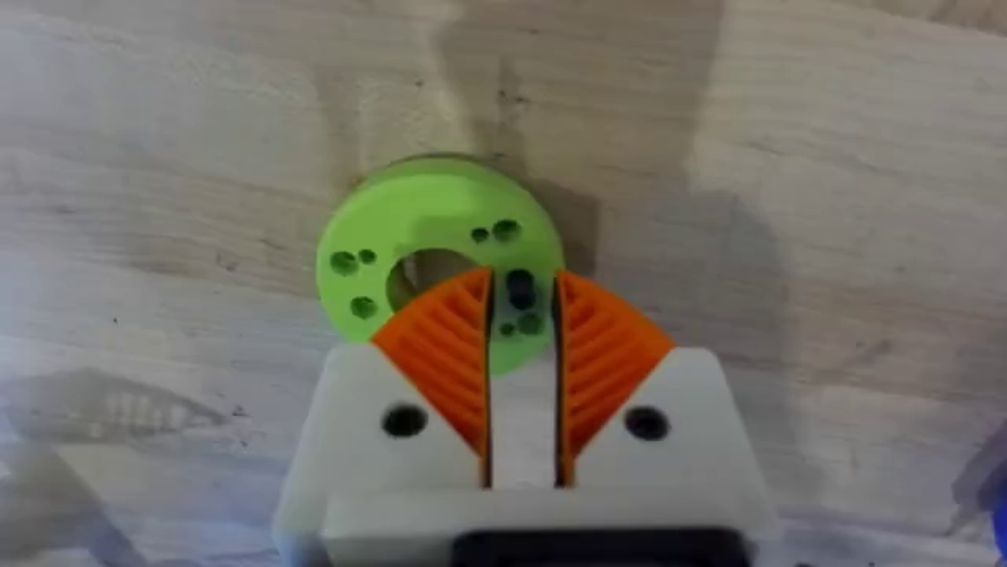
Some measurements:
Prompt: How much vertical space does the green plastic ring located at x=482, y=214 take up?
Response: 0.04 m

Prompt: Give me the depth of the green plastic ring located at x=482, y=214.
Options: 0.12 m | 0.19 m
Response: 0.19 m

